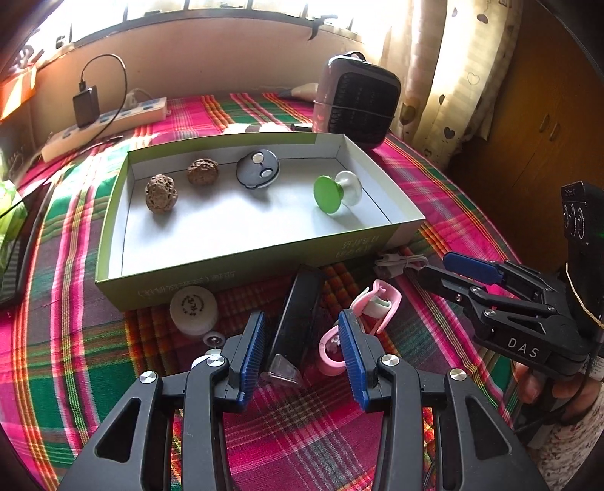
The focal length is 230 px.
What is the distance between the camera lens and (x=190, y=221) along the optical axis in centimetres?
16.6

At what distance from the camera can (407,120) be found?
0.416m

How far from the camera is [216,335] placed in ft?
0.369

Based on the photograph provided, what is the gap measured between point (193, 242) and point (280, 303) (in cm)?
7.7

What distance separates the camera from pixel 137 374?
95 millimetres

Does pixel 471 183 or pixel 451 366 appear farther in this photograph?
pixel 471 183

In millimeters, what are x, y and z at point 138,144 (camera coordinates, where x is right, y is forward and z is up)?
(-213, 222, 146)

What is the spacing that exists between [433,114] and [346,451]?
37.28 inches

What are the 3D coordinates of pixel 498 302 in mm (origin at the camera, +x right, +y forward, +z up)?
(116, 99, -27)

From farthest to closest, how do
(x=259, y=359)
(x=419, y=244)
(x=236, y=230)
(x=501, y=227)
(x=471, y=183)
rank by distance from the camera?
(x=471, y=183), (x=501, y=227), (x=419, y=244), (x=236, y=230), (x=259, y=359)

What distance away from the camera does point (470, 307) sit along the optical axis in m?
0.113

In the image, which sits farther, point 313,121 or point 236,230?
point 313,121

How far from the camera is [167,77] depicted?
0.322 metres

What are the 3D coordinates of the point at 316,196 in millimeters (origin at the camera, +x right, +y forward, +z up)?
(13, 202, 53)

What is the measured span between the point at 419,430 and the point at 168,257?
0.166 m

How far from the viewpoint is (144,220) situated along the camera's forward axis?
15.6cm

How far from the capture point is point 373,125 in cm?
27.5

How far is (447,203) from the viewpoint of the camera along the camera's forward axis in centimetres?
28.8

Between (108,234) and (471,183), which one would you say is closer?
(108,234)

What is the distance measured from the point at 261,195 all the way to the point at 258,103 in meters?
0.311

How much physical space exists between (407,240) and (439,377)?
0.492ft

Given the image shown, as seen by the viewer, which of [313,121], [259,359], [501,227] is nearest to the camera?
[259,359]

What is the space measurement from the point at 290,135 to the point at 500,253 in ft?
1.094
